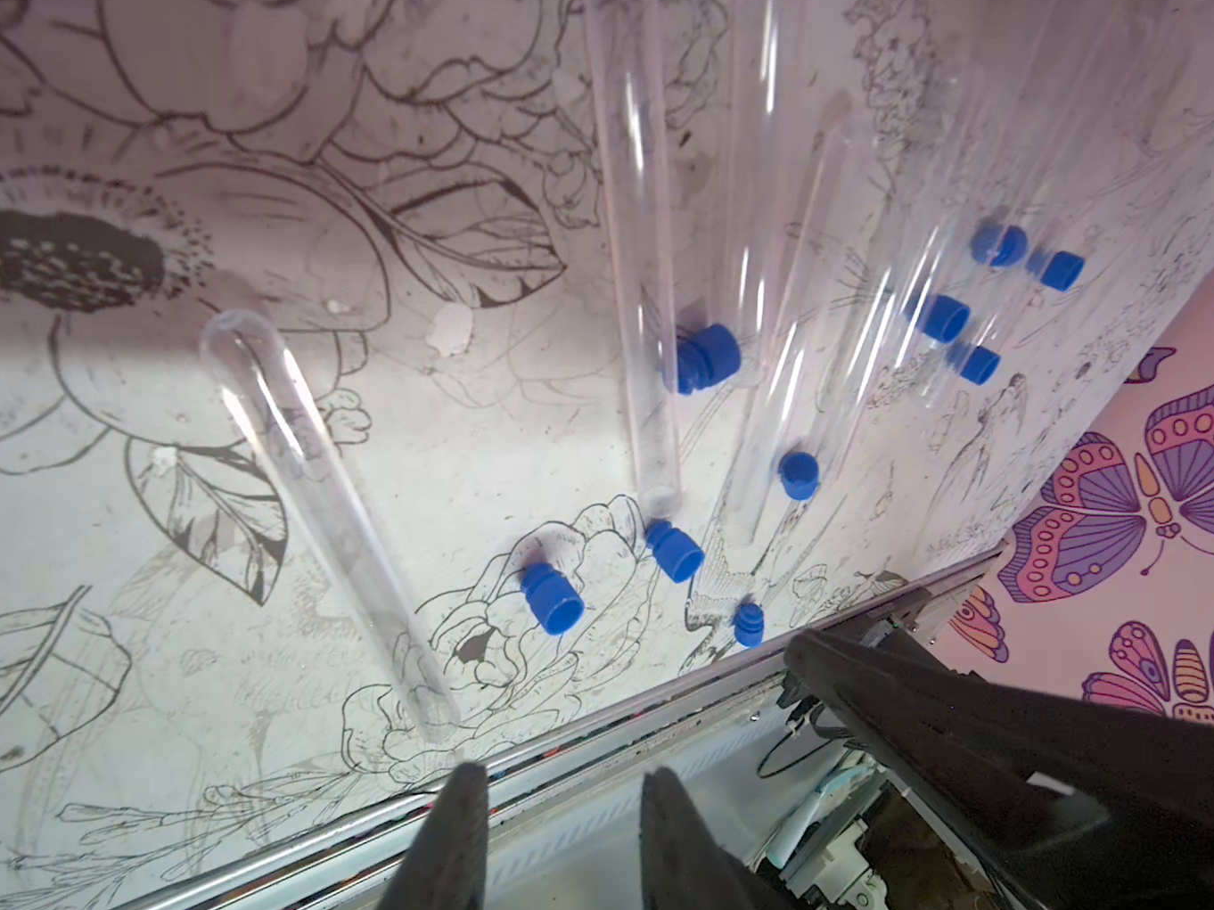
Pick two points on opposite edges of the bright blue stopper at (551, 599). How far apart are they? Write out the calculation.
Real span ≈ 2.3 cm
Endpoints: (530, 566), (571, 628)
Span in the image = √((571 − 530)² + (628 − 566)²) = 74 px
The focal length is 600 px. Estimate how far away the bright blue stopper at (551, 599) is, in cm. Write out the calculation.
Distance from the camera = focal length × real span / span in the image = 600 × 2.3 / 74 = 18.6 cm
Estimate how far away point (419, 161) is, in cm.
11.3
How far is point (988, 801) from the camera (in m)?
0.143
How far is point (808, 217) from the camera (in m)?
0.182
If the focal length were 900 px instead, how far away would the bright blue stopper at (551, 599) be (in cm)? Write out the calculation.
Distance from the camera = focal length × real span / span in the image = 900 × 2.3 / 74 = 28.0 cm
